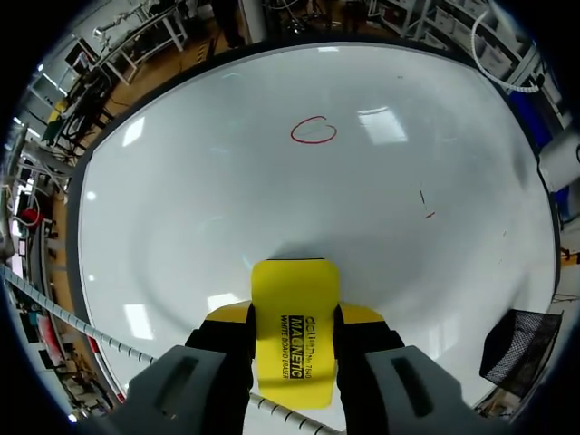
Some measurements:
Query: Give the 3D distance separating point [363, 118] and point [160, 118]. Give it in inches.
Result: ~9.2 inches
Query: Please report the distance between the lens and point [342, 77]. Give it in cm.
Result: ~15.9 centimeters
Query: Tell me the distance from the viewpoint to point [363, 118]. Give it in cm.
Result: ~14.7 centimeters
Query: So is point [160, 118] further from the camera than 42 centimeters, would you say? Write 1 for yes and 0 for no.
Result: 0
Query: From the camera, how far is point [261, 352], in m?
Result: ~0.085 meters
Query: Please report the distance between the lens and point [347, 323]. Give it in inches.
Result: ~3.0 inches
